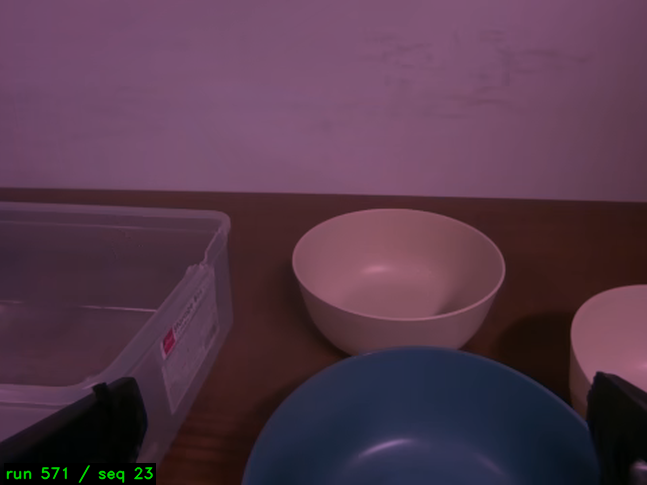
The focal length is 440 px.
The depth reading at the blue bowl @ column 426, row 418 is 26.0 cm.
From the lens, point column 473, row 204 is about 59.5 cm away.
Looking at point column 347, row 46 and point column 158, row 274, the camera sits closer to point column 158, row 274.
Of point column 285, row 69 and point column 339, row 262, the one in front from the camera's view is point column 339, row 262.
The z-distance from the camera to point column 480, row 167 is 59.5 cm.
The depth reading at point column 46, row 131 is 65.0 cm.
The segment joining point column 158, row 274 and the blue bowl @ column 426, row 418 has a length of 25.2 cm.
